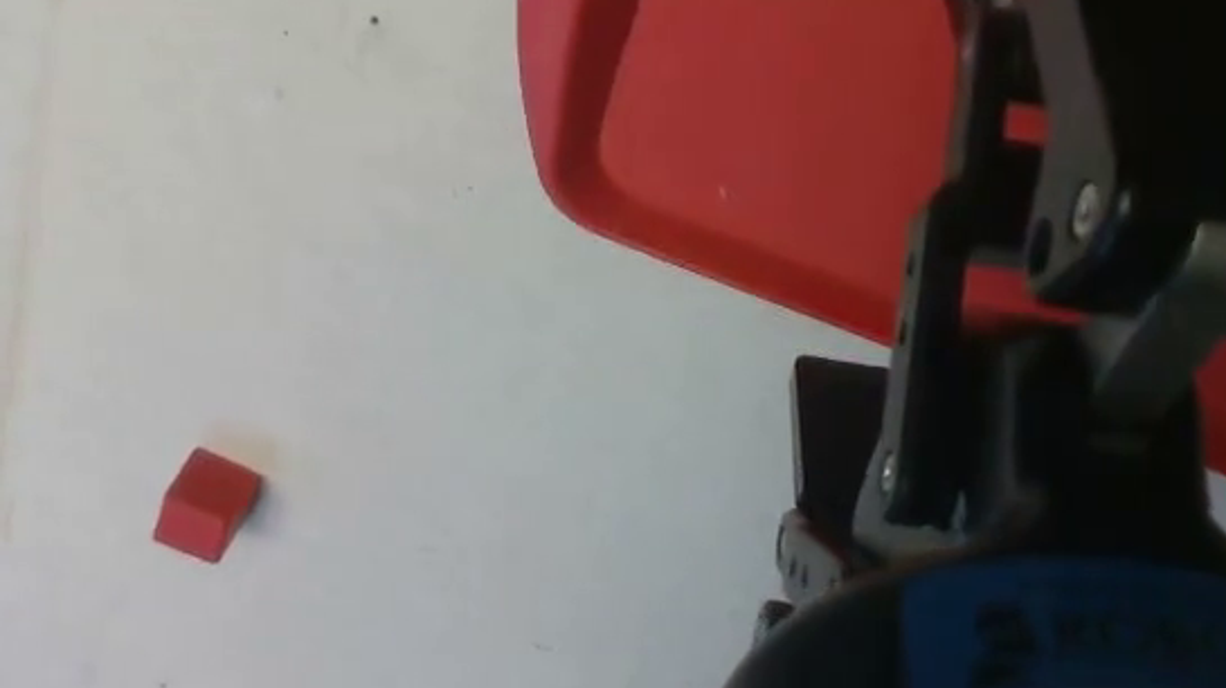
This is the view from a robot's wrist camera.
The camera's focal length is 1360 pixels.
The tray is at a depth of 16.2 inches.
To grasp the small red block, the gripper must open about 1.2 inches.
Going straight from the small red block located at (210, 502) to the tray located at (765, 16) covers 12.0 inches.
